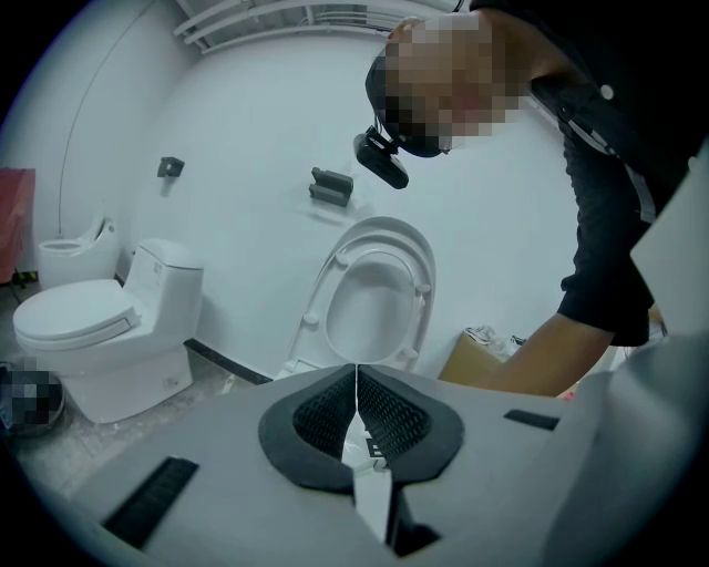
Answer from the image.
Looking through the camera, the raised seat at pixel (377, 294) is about 20.9 inches away.
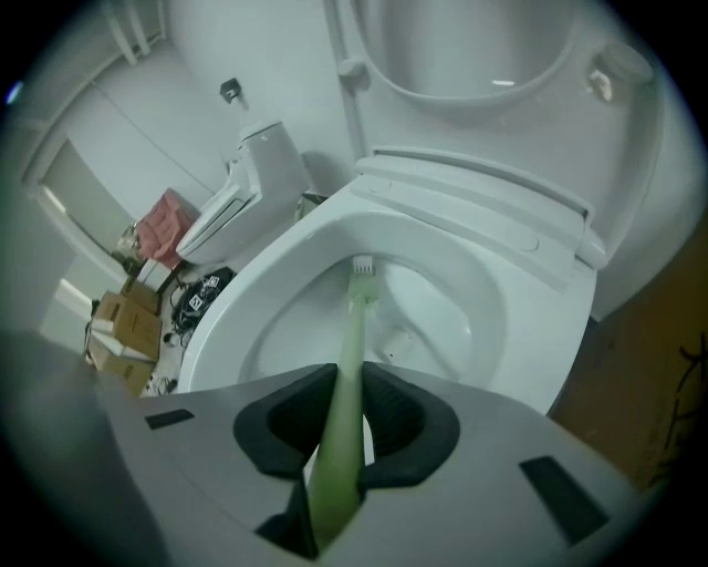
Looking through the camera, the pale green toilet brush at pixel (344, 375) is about 4.0 inches away.
